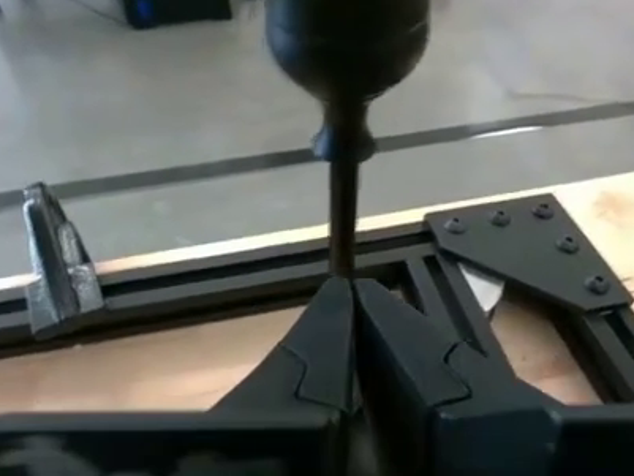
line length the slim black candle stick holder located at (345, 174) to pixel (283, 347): 0.03 metres
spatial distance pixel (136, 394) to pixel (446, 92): 1.86 metres
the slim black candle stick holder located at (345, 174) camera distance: 0.09 metres
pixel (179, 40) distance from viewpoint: 2.16 metres
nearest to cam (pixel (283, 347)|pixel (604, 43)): pixel (283, 347)
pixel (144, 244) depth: 1.38 metres
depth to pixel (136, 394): 0.19 metres
